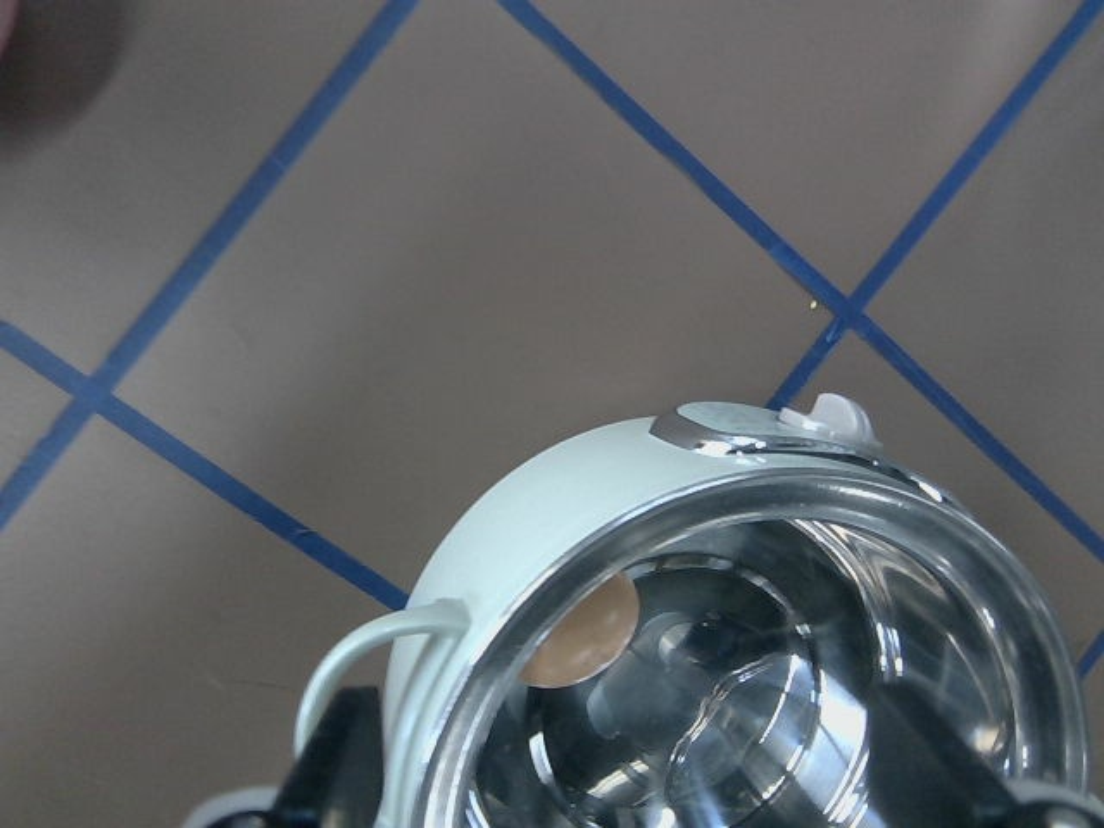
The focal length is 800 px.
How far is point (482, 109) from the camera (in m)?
0.342
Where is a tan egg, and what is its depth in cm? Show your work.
Pixel: (589, 639)
Edges: (540, 687), (635, 592)
Size in pixels = sqrt((635 - 540)^2 + (687 - 592)^2) = 134 px
Physical size ≈ 5.3 cm
Distance = focal length * physical size / size in pixels = 800 * 5.3 / 134 = 31.6 cm
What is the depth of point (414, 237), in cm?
34.2
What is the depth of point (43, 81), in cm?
30.7
